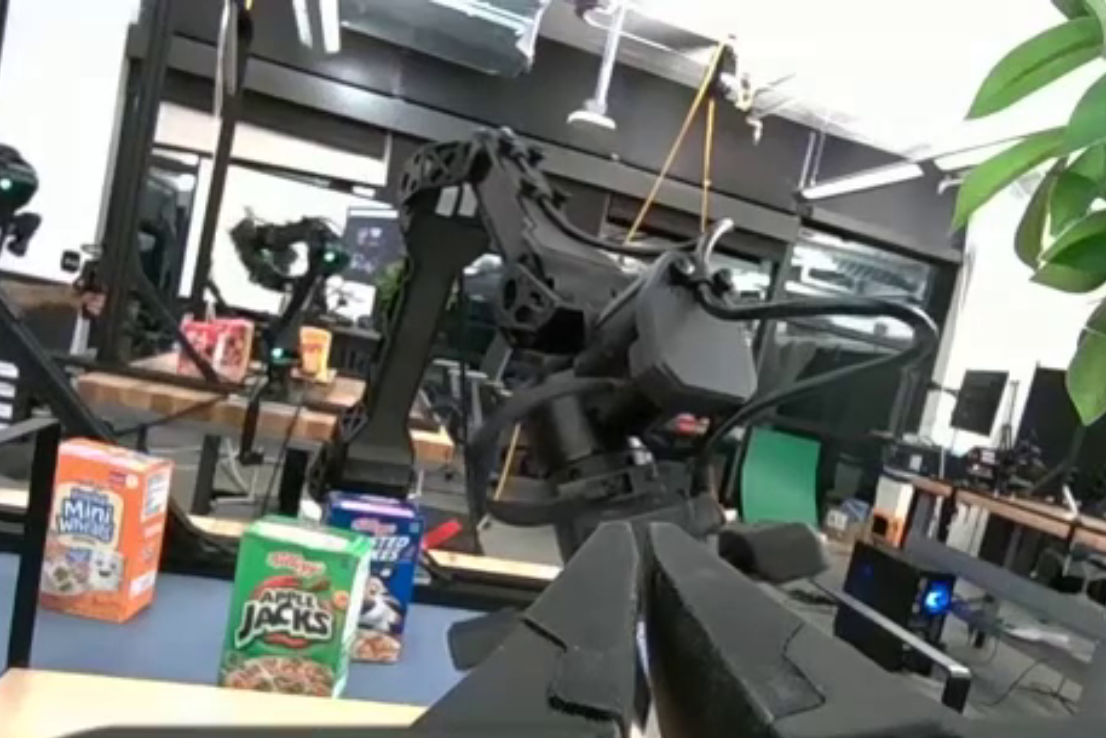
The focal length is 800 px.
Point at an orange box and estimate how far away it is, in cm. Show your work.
Pixel: (112, 480)
Edge pixels: (93, 618), (117, 446)
Apparent size = sqrt((117 - 93)^2 + (618 - 446)^2) = 174 px
True size ≈ 12.8 cm
Depth = focal length * true size / apparent size = 800 * 12.8 / 174 = 58.9 cm
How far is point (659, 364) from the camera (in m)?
0.32
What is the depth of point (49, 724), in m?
0.37
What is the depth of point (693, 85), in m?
4.92
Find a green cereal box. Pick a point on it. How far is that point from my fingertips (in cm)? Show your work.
Where the fingertips would meet: at (656, 570), depth ≈ 10.9 cm
Green cereal box: at (301, 579), depth ≈ 48.4 cm
Ahead = object depth - fingertip depth = 48.4 - 10.9 = 37.5 cm
Right of the fingertips ≈ -18.1 cm
Down from the fingertips ≈ 7.0 cm
Straight-line distance = sqrt(ahead^2 + right^2 + down^2) = sqrt(37.5^2 + (-18.1)^2 + 7.0^2) = 42.2 cm
